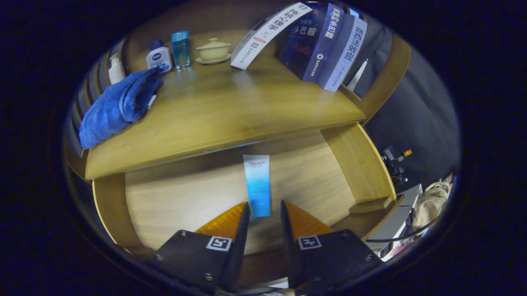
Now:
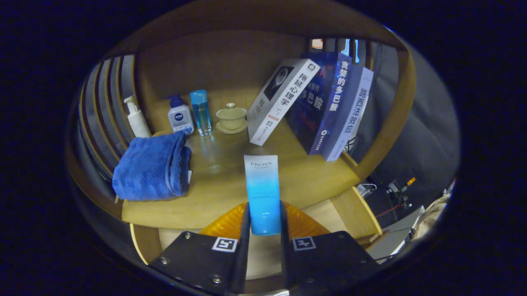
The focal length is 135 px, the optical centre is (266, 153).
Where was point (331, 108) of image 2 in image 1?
[326, 35]
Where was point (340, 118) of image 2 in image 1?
[337, 46]
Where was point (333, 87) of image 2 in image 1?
[326, 19]
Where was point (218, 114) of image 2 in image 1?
[199, 48]
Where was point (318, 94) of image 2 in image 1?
[311, 25]
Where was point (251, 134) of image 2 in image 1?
[233, 59]
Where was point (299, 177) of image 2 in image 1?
[291, 97]
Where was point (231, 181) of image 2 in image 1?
[199, 99]
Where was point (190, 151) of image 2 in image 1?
[162, 82]
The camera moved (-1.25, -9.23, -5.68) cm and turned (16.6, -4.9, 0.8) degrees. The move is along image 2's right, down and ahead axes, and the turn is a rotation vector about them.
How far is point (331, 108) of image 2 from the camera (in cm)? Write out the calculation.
Match in image 1: (326, 35)
Lens distortion: too large to triangulate
Estimated depth: about 21.8 cm
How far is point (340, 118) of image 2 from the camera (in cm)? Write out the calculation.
Match in image 1: (337, 46)
Lens distortion: too large to triangulate
Estimated depth: about 22.6 cm
